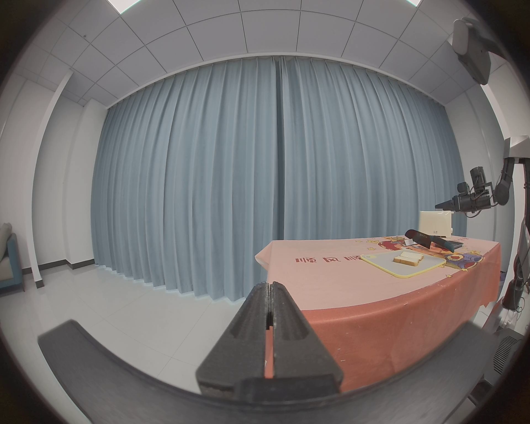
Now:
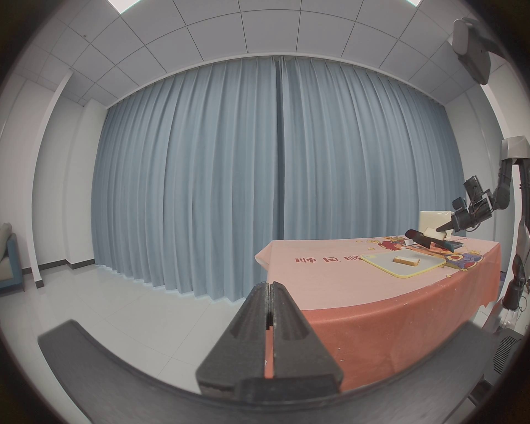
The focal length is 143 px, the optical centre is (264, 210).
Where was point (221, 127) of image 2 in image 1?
[221, 127]
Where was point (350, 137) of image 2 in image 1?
[350, 137]
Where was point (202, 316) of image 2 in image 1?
[202, 316]
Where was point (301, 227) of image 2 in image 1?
[301, 227]
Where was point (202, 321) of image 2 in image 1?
[202, 321]
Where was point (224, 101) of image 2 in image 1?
[224, 101]
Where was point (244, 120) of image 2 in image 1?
[244, 120]
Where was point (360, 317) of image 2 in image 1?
[360, 317]
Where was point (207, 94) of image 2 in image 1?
[208, 94]
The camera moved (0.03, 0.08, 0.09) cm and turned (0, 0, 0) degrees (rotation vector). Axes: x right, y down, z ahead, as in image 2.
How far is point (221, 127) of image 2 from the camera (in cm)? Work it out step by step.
Match in image 1: (221, 127)
Lens distortion: too large to triangulate
Estimated depth: about 129.5 cm
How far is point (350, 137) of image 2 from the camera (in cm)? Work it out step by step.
Match in image 1: (350, 137)
Lens distortion: too large to triangulate
Estimated depth: about 120.6 cm
